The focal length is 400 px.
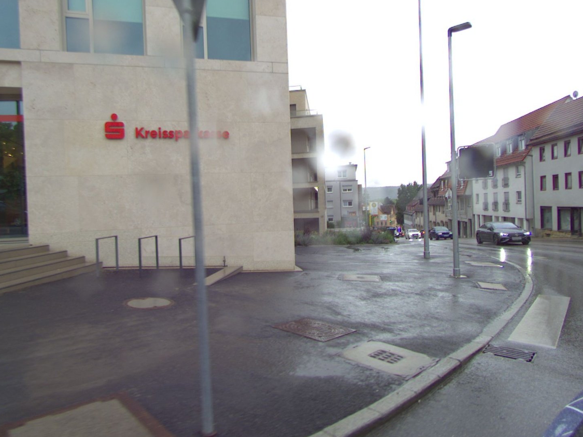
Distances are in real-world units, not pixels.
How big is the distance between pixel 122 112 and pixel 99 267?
355 centimetres

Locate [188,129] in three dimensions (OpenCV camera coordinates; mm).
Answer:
(-2557, -2136, 9702)

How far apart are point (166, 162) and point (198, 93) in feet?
24.4

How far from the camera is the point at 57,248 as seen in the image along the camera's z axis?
28.7ft

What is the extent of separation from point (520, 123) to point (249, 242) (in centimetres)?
5272

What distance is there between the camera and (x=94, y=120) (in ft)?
29.4

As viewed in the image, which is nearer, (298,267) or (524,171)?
(298,267)

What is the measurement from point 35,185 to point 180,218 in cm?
333

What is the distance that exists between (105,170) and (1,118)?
2788 millimetres

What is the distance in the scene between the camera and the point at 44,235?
8681 mm

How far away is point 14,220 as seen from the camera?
29.8 feet

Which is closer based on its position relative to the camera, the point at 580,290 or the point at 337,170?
the point at 580,290

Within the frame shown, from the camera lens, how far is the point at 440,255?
17.0m

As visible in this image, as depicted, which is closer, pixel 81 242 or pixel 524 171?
pixel 81 242

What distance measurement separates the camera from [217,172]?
32.7 ft

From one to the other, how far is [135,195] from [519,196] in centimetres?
4678

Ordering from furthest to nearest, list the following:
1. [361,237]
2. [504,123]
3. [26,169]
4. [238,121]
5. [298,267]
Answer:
[504,123]
[361,237]
[298,267]
[238,121]
[26,169]

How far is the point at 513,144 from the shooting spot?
49.1 m

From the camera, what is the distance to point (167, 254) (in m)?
9.62

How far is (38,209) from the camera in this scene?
28.4 ft

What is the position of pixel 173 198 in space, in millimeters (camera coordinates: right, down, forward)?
(-2913, -470, 9614)

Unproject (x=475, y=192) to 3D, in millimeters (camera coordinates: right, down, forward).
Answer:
(26003, -3541, 59520)

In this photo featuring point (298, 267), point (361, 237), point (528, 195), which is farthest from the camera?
point (528, 195)
